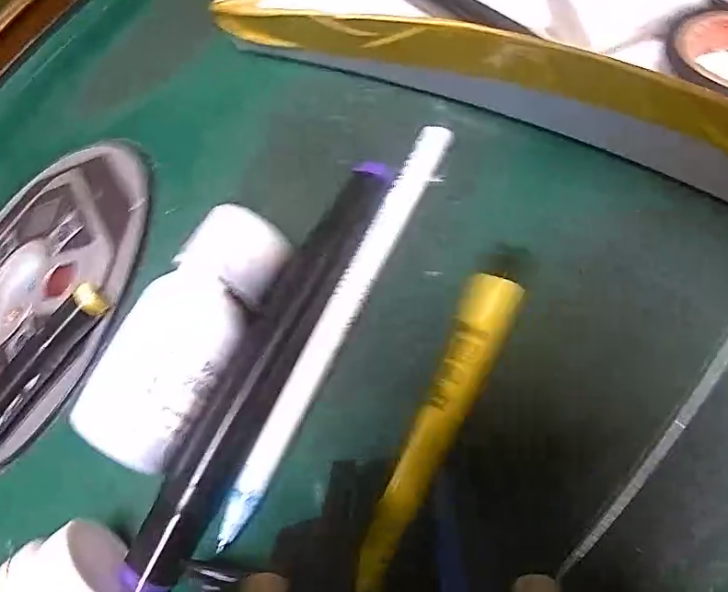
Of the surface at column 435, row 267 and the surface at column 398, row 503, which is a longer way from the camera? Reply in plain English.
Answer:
The surface at column 435, row 267 is further away.
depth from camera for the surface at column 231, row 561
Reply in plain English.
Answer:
It's about 5.5 in away.
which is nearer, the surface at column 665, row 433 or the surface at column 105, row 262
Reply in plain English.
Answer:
Should be the surface at column 665, row 433.
